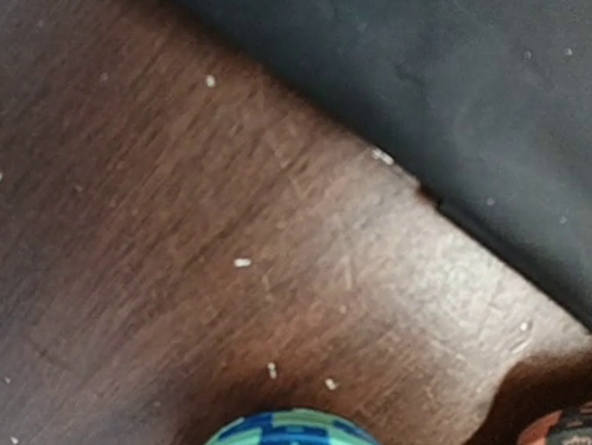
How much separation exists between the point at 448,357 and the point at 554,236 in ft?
0.09

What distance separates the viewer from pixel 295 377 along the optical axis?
0.09m

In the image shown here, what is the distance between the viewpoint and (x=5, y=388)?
9.0 centimetres

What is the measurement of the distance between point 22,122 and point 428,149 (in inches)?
2.61

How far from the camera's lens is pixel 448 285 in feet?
0.28

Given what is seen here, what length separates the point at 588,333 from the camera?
85 millimetres

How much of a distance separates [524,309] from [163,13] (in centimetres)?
7.7

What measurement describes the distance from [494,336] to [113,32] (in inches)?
3.21

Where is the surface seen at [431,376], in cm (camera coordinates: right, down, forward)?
(2.3, 2.6, 8.7)

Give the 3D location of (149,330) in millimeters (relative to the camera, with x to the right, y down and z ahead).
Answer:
(-25, 18, 87)

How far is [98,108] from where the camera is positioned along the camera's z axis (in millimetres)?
81

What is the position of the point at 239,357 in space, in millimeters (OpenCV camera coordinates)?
(-9, 23, 87)

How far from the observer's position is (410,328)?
3.38 inches

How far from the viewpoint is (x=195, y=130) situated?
0.08 m

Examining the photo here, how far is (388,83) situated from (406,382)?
5.0 centimetres

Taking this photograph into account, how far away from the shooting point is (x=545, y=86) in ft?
0.24

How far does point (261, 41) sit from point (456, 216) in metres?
0.04

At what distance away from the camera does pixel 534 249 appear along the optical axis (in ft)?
0.26
